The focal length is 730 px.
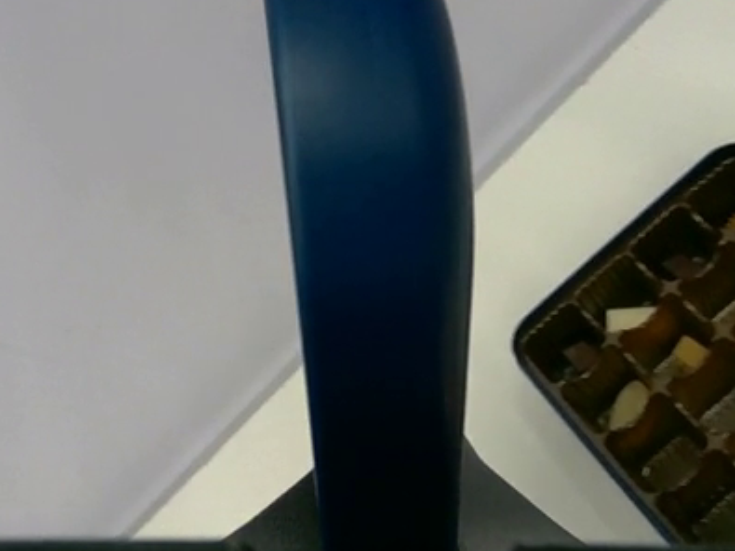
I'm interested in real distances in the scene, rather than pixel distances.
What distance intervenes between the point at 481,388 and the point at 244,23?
297 millimetres

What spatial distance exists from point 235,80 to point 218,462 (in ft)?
1.030

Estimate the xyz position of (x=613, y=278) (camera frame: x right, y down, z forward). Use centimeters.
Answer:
(14.9, 0.2, 43.4)

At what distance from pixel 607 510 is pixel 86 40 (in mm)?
428

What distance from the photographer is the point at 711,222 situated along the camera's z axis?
42.8cm

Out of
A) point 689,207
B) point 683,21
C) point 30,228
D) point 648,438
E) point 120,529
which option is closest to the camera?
point 648,438

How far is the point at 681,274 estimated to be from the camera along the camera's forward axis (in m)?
0.418

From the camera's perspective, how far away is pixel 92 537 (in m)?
0.666

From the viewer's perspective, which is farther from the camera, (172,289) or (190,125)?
(172,289)

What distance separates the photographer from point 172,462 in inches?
25.94

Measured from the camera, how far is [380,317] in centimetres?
5.3

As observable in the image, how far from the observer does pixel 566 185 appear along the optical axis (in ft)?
1.832

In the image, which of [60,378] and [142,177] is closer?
[142,177]

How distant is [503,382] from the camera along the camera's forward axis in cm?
49.0

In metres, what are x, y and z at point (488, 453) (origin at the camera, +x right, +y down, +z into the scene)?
(0.079, 0.116, 0.465)

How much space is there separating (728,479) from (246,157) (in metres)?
0.392

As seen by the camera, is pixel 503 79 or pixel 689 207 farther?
pixel 503 79

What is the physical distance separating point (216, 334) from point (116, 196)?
0.475 feet

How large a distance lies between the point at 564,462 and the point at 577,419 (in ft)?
0.186

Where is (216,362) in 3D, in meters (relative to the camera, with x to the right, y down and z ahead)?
(-0.129, 0.075, 0.634)

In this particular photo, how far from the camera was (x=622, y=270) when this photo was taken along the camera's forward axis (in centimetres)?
43.3

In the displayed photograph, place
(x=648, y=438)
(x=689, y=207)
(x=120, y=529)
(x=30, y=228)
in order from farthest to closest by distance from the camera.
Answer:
1. (x=120, y=529)
2. (x=30, y=228)
3. (x=689, y=207)
4. (x=648, y=438)

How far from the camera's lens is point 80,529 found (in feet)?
2.161
